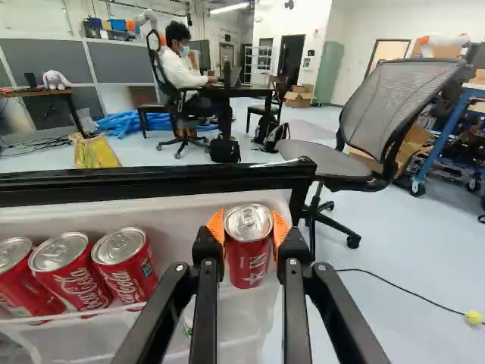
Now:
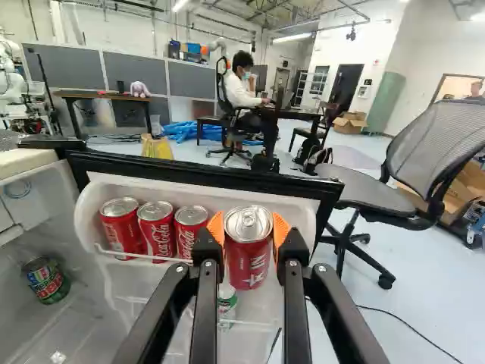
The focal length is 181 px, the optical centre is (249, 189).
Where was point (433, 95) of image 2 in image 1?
[368, 61]
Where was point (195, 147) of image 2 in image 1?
[142, 141]
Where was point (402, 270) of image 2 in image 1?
[367, 227]
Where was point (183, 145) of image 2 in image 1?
[126, 141]
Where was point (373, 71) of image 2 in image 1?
[314, 41]
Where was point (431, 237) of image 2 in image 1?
[383, 194]
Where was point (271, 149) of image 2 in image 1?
[228, 131]
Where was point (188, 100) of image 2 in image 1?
[122, 86]
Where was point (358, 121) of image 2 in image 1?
[306, 94]
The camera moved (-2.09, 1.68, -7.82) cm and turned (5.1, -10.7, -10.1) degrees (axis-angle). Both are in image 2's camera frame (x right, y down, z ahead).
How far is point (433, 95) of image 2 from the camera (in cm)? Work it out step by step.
In image 1: (368, 61)
Lens distortion: too large to triangulate
Depth by eye ≈ 508.1 cm
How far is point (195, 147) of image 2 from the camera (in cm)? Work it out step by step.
In image 1: (142, 141)
Lens distortion: small
Corrected for the turn = (142, 141) rotated by (-5.1, 10.7, 10.1) degrees = (193, 148)
Parallax in x = 193 − 195 = -2 px, too small to triangulate
Depth by eye ≈ 297.2 cm
